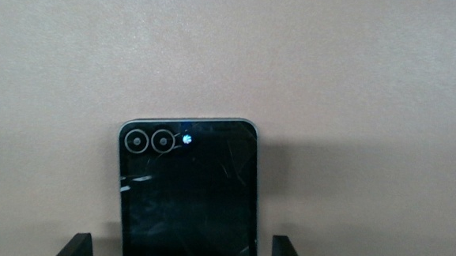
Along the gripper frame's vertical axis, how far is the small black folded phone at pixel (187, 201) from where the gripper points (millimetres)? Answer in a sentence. On the wrist cam picture, the small black folded phone at pixel (187, 201) is away from where the fingers aim, vertically, by 23 millimeters up.
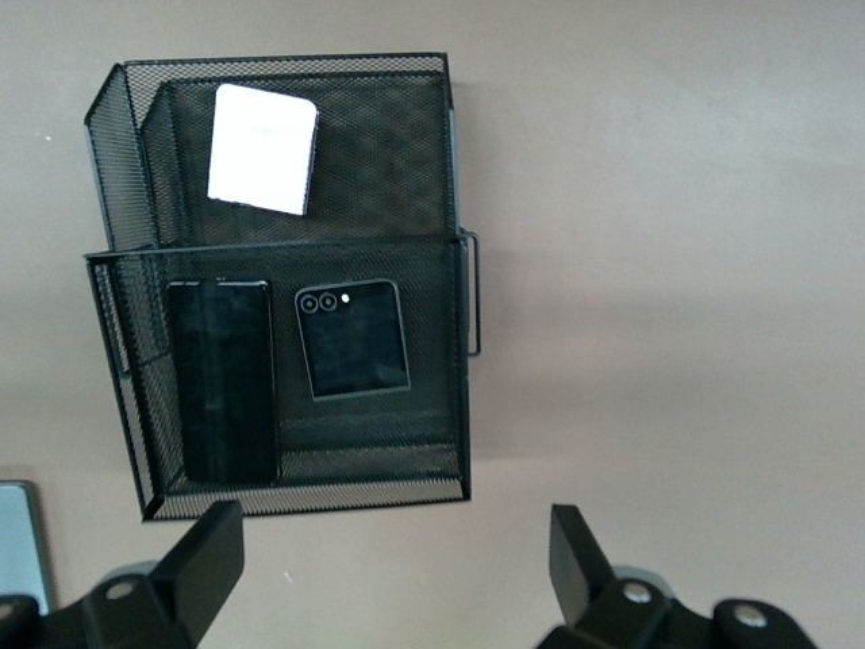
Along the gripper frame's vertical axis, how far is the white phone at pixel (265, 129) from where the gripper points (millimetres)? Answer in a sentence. On the wrist cam picture, the white phone at pixel (265, 129) is away from where the fingers aim, vertically, by 192 millimeters up.
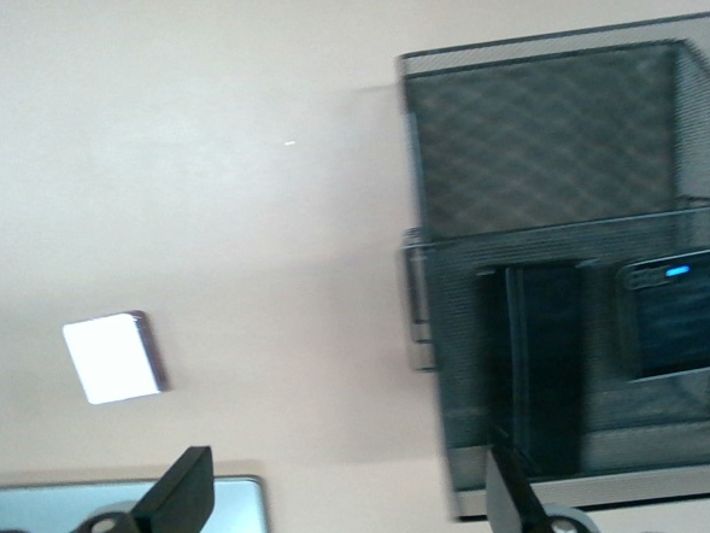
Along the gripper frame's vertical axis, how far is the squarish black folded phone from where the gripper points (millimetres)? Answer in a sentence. On the wrist cam picture, the squarish black folded phone is away from where the fingers aim, vertically, by 27 millimeters up.
